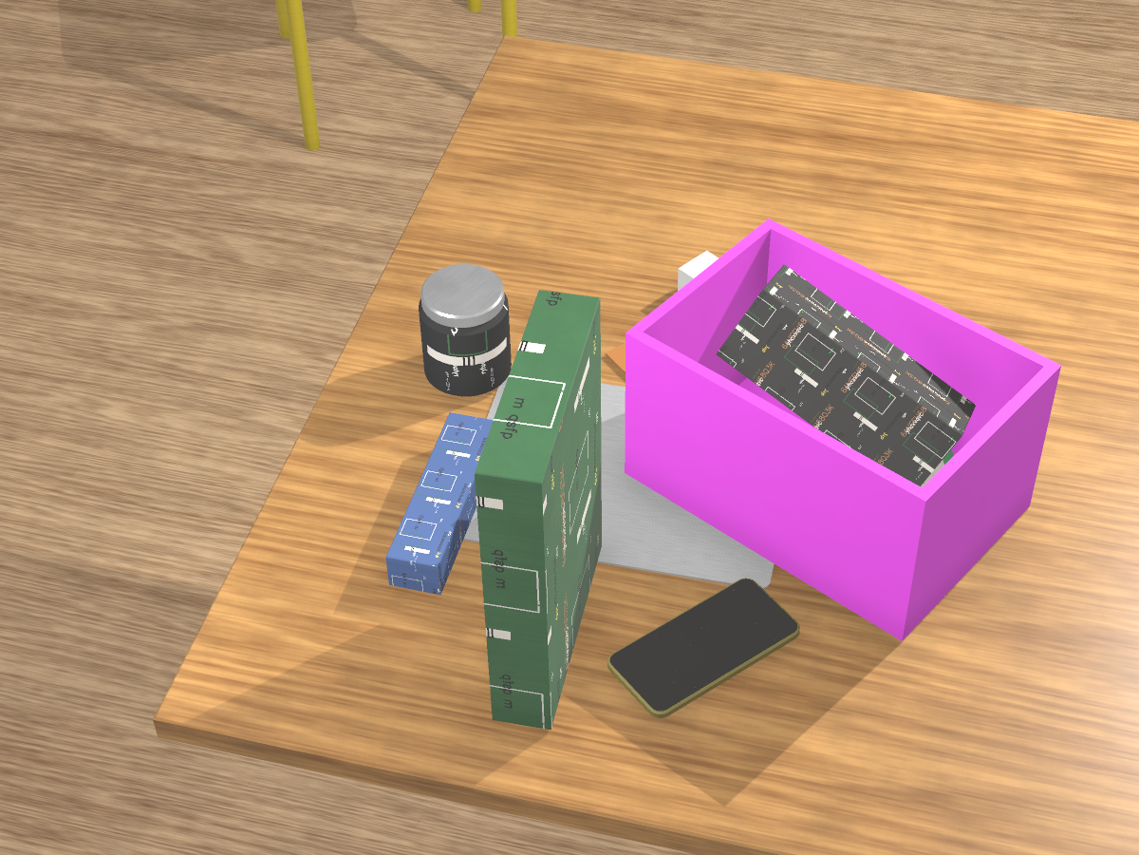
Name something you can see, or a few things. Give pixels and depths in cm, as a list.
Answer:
- box (846, 378): 158.5 cm
- jar (465, 330): 174.8 cm

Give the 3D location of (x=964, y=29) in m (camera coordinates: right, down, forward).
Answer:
(0.781, -0.785, 3.794)

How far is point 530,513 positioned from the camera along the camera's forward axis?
135.8cm

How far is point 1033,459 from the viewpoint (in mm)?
1641

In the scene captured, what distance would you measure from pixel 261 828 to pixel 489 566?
1.220 metres

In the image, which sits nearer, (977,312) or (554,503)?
(554,503)

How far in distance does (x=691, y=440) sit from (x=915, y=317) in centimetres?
22.0

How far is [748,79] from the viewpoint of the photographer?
217.5 centimetres

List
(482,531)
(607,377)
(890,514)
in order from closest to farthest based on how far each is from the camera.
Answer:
(482,531) < (890,514) < (607,377)

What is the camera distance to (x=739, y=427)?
5.192 feet

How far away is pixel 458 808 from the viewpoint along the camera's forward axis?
8.266 ft

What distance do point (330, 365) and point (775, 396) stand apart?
1.621 m

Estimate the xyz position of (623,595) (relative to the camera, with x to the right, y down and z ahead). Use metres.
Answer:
(0.046, 0.143, 1.637)

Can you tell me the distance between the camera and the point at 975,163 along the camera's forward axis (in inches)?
80.99

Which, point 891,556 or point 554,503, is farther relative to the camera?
point 891,556

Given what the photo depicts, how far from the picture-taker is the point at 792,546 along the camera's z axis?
1625 millimetres

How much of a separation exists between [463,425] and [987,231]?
24.16 inches

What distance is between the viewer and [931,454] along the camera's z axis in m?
1.583
